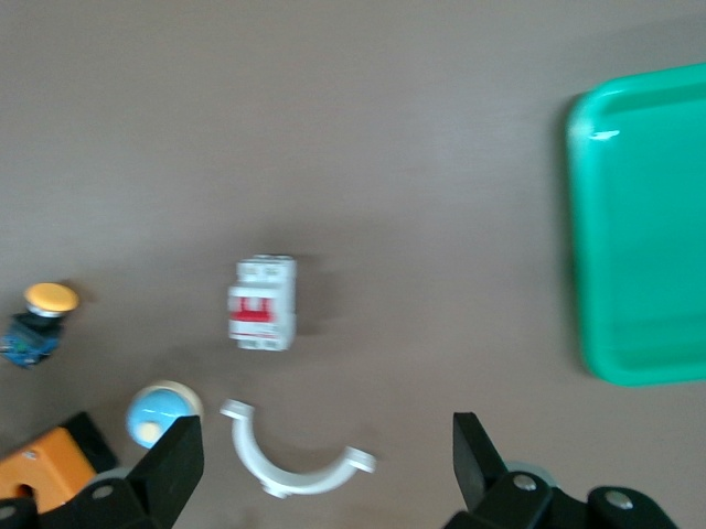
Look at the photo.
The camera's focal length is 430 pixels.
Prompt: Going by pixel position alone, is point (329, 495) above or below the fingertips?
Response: below

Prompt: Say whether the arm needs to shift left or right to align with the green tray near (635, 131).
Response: right

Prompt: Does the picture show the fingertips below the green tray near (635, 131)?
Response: yes

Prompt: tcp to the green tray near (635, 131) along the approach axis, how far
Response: about 218 mm

